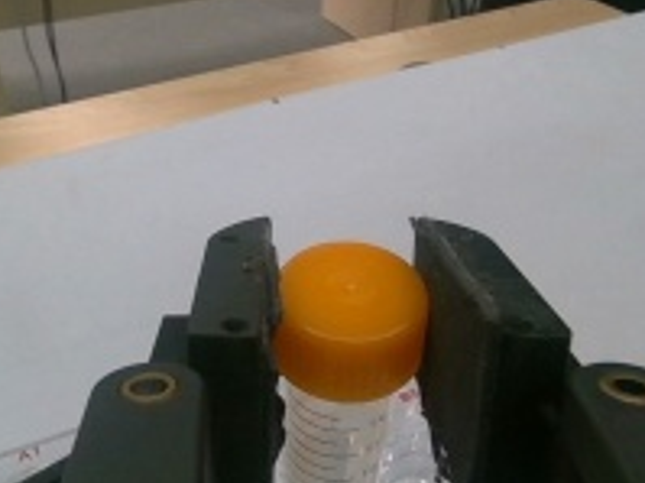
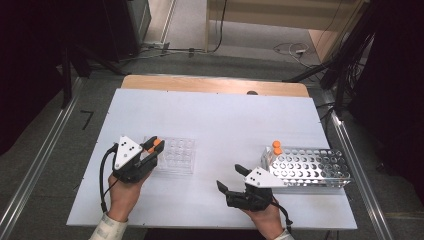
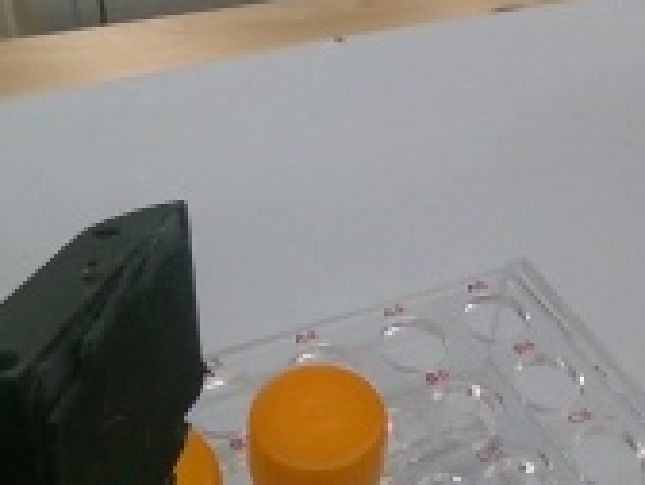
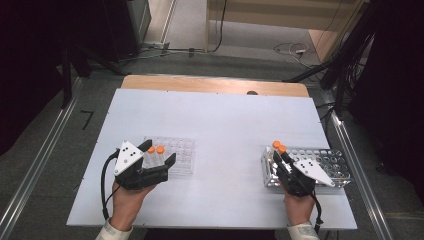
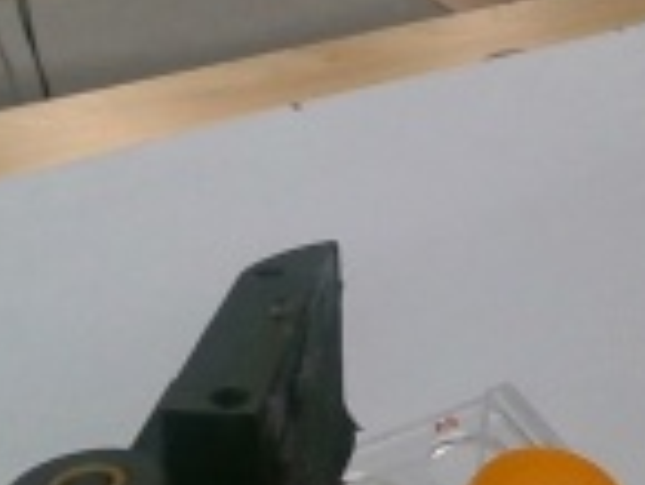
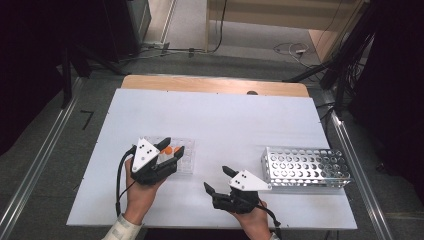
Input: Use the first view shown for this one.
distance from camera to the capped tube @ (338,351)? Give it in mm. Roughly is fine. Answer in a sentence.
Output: The camera sees the capped tube @ (338,351) at a depth of 95 mm.
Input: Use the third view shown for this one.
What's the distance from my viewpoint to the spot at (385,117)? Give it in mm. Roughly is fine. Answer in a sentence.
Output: From where the picture was taken, the spot at (385,117) is about 420 mm away.
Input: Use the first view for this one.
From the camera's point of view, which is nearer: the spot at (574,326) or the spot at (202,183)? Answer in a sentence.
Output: Looking at the spot at (574,326) and the spot at (202,183), the camera sits closer to the spot at (574,326).
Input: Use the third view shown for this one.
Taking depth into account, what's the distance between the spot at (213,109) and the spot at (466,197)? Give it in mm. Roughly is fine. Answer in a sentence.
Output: The direct distance between the spot at (213,109) and the spot at (466,197) works out to 137 mm.
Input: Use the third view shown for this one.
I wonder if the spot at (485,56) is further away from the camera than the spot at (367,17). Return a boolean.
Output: False
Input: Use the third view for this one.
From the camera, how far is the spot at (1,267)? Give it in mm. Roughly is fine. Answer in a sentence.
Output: Relative to the camera, the spot at (1,267) sits at a depth of 331 mm.
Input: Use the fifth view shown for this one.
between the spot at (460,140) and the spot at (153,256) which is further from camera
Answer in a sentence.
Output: Between the spot at (460,140) and the spot at (153,256), the object deeper in the scene is the spot at (460,140).
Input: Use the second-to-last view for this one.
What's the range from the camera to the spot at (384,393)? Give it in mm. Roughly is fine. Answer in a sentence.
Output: From where the picture was taken, the spot at (384,393) is about 304 mm away.
